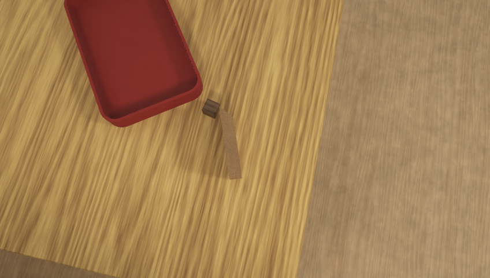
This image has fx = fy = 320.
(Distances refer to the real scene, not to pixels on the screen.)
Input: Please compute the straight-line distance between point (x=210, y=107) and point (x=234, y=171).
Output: 126 millimeters
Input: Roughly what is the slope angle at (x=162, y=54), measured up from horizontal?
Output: 0 deg
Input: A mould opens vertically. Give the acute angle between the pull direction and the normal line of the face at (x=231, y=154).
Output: 74 deg
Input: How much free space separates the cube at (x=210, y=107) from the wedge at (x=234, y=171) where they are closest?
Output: 12 millimeters
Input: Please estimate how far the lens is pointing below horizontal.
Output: 77 deg
